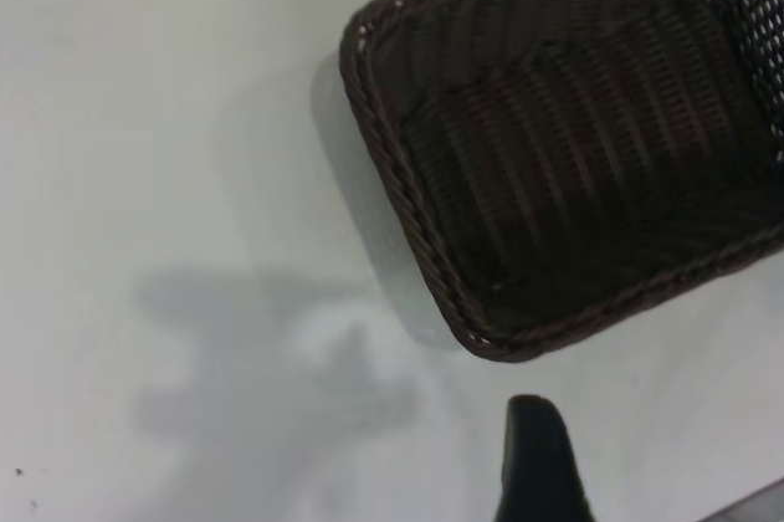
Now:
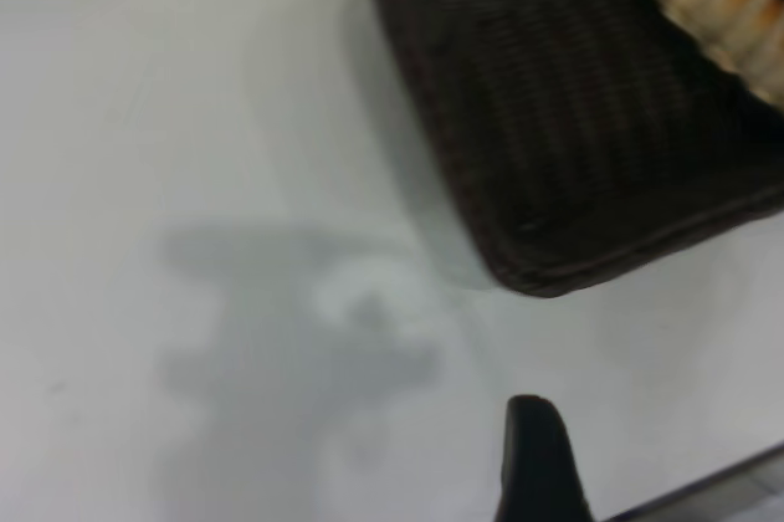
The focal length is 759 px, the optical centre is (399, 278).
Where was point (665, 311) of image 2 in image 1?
[636, 368]
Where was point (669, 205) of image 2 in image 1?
[635, 268]
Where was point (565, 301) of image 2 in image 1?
[538, 360]
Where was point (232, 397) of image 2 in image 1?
[202, 465]
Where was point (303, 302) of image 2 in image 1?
[274, 366]
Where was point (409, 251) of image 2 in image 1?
[380, 312]
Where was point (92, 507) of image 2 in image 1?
out of view
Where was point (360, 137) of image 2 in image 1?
[331, 200]
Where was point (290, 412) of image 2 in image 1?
[260, 479]
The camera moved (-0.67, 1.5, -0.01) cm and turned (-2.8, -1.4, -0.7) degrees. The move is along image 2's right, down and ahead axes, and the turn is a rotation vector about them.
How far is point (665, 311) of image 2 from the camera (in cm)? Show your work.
Match in image 1: (636, 368)
Lens distortion: small
Without the rotation = (636, 368) rotated by (2.8, 1.4, 0.7) degrees = (654, 334)
Disparity in y = 334 − 311 = 23 px
Pixels from centre = 334 − 278 = 56 px
Depth = (focal length × move down − pixels from centre × move ahead) ÷ disparity = (759 × 1.5 − 56 × (-0.01)) ÷ 23 = (1138.5 − (-0.56)) ÷ 23 = 1139.06 ÷ 23 = 49.5 cm
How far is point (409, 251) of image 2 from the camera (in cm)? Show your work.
Match in image 1: (380, 312)
Lens distortion: small
Without the rotation = (380, 312) rotated by (2.8, 1.4, 0.7) degrees = (398, 275)
Disparity in y = 275 − 251 = 24 px
Pixels from centre = 275 − 278 = -3 px
Depth = (focal length × move down − pixels from centre × move ahead) ÷ disparity = (759 × 1.5 − (-3) × (-0.01)) ÷ 24 = (1138.5 − 0.03) ÷ 24 = 1138.47 ÷ 24 = 47.4 cm
